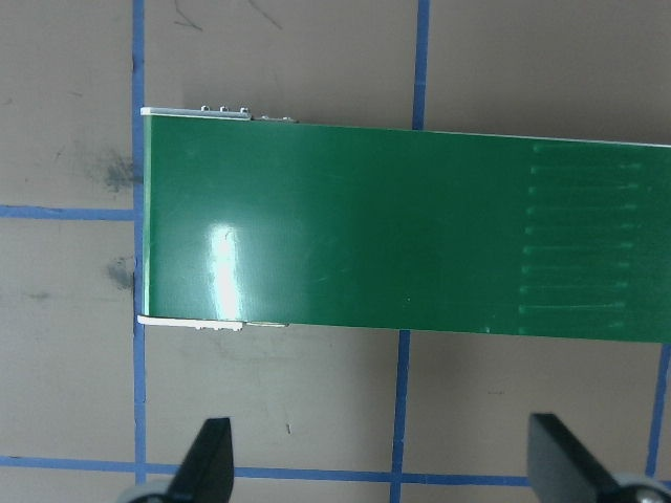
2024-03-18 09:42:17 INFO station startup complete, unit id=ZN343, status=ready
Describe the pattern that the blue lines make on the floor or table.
The blue lines cross each other to form a grid of large rectangles.
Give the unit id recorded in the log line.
The unit id is ZN343.
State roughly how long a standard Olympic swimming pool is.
A standard Olympic swimming pool is 50 metres long.
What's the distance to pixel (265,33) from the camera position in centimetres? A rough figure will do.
The depth is 41 centimetres.
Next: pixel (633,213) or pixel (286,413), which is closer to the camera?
Pretty sure it's pixel (633,213).
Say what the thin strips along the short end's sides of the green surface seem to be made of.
They seem to be made of metal.
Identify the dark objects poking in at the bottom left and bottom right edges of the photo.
They appear to be the fingers of the gripper that carries the camera.
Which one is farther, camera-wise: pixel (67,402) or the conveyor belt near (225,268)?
It's pixel (67,402).
